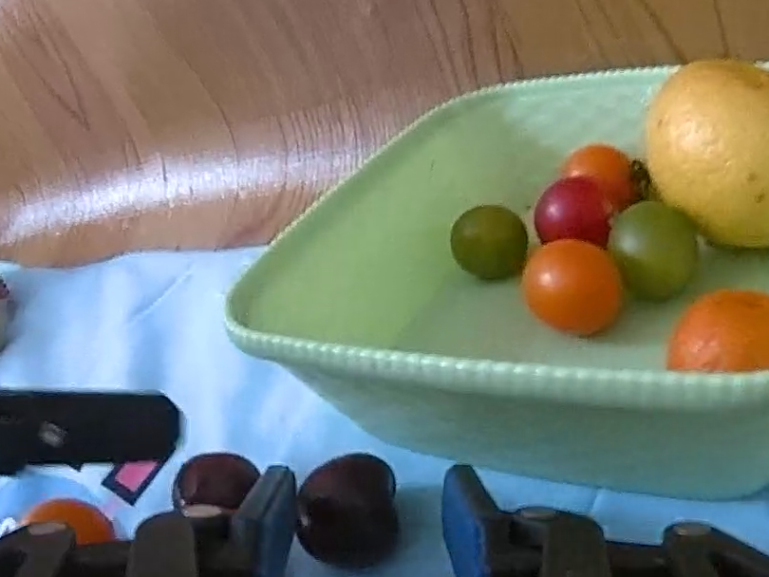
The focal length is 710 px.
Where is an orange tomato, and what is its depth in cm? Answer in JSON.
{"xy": [572, 286], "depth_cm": 19.6}
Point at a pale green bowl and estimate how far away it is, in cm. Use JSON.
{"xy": [357, 299], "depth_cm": 23.3}
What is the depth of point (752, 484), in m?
0.14
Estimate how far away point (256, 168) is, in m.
0.38
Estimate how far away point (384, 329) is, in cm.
24.0
